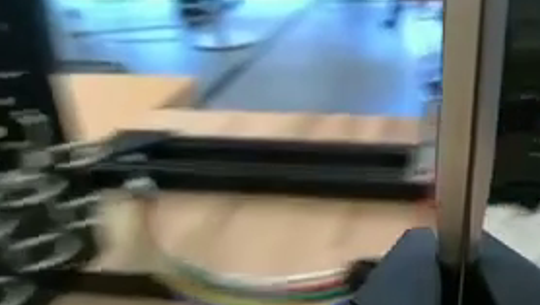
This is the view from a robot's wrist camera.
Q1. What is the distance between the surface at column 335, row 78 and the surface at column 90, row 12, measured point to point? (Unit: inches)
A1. ~75.3 in

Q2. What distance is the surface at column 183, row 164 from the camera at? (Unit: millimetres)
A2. ~581 mm

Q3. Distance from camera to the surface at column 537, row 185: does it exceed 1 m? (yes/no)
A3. No

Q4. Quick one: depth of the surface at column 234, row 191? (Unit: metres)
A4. ~0.557 m

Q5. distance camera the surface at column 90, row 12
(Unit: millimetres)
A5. ~4313 mm

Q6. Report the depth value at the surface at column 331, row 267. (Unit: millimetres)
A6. ~440 mm

